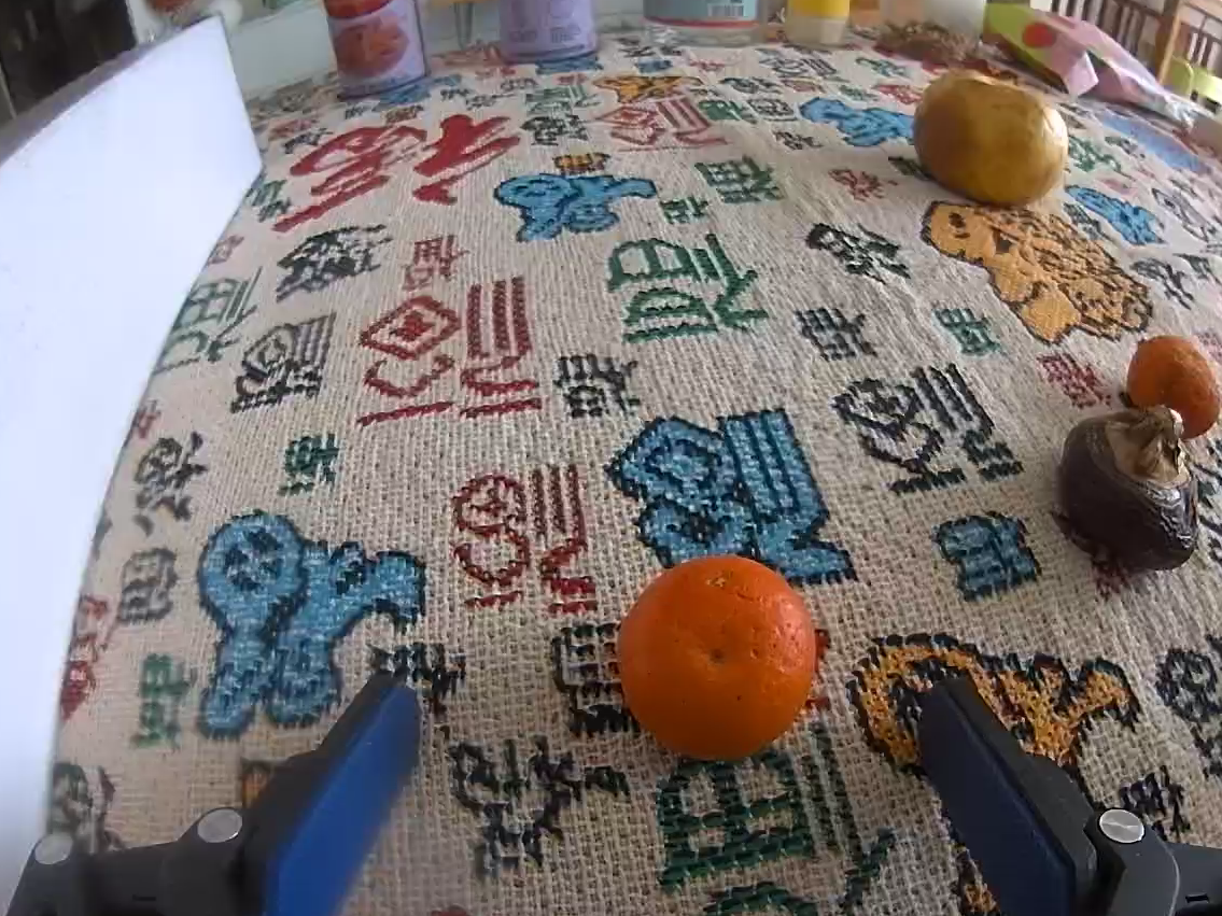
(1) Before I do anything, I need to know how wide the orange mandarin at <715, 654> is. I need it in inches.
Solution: About 1.3 in.
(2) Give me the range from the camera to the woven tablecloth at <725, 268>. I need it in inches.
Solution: The woven tablecloth at <725, 268> sits about 7.8 in away.
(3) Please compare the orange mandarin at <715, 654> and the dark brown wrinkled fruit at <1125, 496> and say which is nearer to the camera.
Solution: Pretty sure it's the orange mandarin.
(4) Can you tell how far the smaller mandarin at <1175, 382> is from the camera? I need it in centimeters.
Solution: It's about 14.4 cm away.
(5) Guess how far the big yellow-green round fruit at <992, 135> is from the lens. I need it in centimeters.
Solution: The big yellow-green round fruit at <992, 135> sits about 20.6 cm away.
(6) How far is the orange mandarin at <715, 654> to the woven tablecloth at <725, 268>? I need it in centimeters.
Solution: I'd say 14.0 cm.
